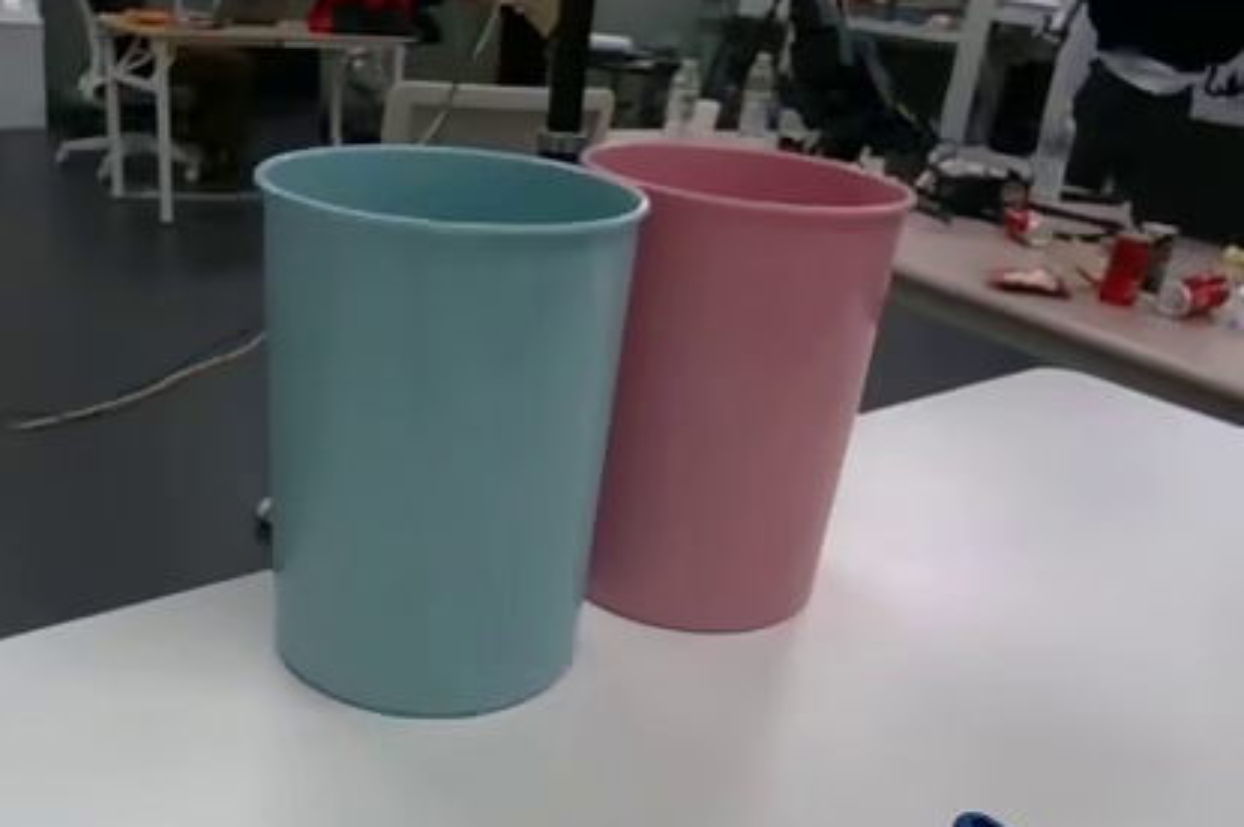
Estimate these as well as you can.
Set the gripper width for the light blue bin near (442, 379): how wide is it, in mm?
About 142 mm.
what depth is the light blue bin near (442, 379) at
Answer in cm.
About 44.9 cm.
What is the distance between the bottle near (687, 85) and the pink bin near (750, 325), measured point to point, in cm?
About 232.6 cm.
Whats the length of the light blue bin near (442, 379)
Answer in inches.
About 10.5 in.
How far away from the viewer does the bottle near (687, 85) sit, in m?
About 2.655 m.
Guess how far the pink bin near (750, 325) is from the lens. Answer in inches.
About 21.0 in.
